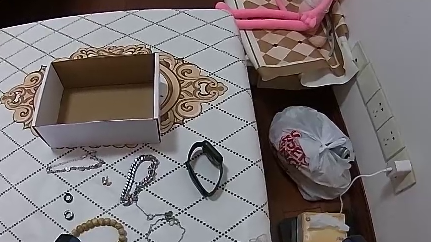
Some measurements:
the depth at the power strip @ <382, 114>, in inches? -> About 28.7 inches.
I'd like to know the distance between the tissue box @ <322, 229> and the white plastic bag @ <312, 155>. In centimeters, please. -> I get 20.5 centimeters.
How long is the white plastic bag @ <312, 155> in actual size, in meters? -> Roughly 0.318 meters at its longest.
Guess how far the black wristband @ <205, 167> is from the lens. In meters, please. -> Estimated at 0.447 meters.
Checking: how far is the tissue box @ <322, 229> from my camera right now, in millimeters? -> Somewhere near 768 millimeters.
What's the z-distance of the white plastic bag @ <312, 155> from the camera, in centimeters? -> Close to 76.6 centimeters.
